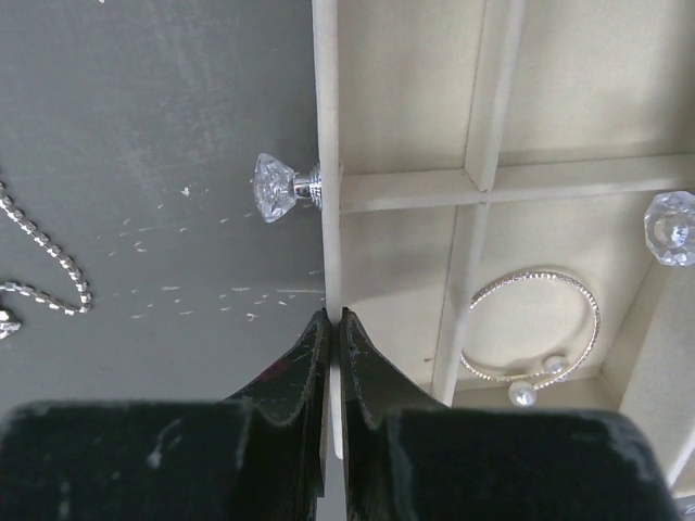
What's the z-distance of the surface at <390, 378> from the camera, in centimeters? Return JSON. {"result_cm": 9.0}
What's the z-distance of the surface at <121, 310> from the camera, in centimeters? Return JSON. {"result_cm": 16.3}
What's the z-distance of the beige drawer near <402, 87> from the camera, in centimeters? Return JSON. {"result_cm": 12.2}
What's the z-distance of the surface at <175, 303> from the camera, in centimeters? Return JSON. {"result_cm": 16.4}
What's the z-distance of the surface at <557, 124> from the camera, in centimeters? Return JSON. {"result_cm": 12.9}
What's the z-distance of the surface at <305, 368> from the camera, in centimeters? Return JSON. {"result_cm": 9.5}
